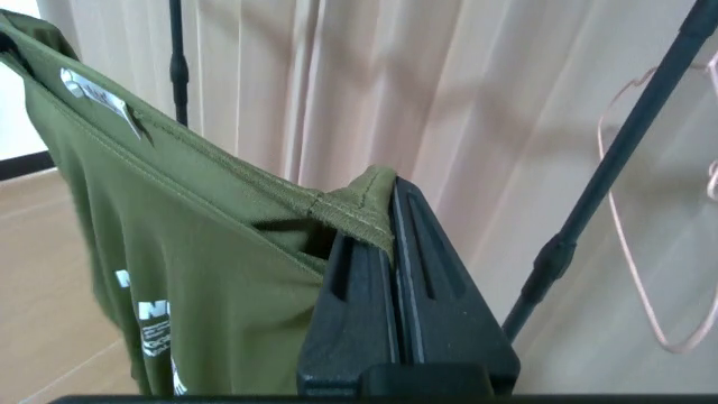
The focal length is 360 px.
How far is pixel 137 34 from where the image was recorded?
91.7cm

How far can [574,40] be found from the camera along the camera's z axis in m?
0.533

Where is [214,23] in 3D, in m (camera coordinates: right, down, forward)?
(-0.321, -0.413, 0.830)

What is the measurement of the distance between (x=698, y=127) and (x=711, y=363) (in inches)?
19.11

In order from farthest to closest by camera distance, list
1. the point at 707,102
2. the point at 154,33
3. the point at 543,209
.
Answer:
the point at 154,33, the point at 543,209, the point at 707,102

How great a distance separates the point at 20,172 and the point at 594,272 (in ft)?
6.569

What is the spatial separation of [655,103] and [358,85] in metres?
0.514

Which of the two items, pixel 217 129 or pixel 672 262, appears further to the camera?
pixel 217 129

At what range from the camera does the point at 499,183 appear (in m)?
0.683

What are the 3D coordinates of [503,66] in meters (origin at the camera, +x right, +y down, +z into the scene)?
(0.247, -0.226, 0.601)

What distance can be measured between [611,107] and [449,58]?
0.872ft

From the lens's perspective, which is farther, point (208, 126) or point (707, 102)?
point (208, 126)

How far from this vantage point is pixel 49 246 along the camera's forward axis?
120.8 cm

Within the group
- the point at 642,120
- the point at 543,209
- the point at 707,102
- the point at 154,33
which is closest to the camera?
the point at 642,120

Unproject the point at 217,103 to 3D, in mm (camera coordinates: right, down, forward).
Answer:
(-365, -263, 965)

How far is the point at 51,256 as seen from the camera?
1177mm

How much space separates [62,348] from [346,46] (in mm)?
1062

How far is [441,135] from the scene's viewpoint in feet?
2.321

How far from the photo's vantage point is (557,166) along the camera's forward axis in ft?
2.059

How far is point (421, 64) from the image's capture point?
64.0 cm

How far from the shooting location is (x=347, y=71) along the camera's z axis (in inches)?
28.33

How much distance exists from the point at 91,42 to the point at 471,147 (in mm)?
1093

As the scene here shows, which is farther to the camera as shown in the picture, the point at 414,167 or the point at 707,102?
the point at 414,167
